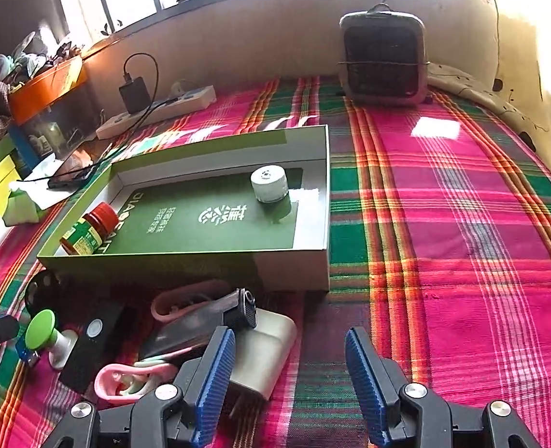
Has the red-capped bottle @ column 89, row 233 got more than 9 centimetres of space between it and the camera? yes
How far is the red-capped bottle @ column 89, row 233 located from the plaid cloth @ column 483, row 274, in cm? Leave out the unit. 30.0
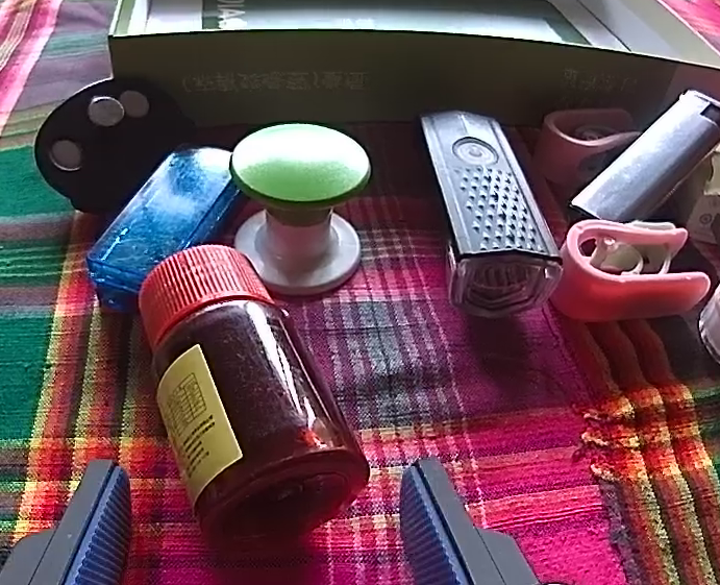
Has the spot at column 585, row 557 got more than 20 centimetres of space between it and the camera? no
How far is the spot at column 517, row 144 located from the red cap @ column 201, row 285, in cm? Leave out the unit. 13.9
